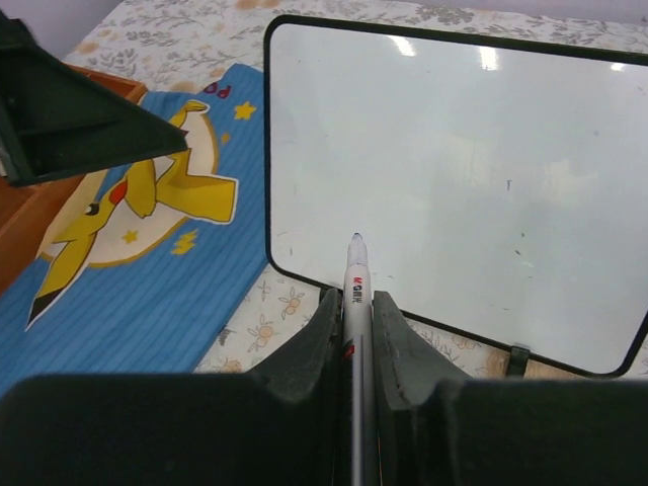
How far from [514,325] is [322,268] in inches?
6.34

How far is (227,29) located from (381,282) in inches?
19.91

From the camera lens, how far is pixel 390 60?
281mm

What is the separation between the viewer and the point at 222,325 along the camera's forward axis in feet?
1.326

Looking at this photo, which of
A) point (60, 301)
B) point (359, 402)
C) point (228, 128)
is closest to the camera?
point (359, 402)

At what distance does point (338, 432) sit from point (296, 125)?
0.273 meters

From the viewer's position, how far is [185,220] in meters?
0.470

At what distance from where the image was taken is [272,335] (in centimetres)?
39.7

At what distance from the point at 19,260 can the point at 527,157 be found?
1.627ft

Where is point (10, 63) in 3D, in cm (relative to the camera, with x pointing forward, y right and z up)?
(22.0, -14.8, 8.5)

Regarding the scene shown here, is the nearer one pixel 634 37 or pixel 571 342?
pixel 571 342

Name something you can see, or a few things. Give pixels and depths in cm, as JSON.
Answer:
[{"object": "white marker", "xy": [356, 268], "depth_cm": 16.4}]

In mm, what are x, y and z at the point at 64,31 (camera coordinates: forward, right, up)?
(745, -419, 342)

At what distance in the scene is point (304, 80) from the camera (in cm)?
31.6

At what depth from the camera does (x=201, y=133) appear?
1.726ft

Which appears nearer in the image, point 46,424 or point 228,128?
point 46,424

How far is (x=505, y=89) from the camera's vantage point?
253 millimetres

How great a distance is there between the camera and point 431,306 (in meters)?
0.337
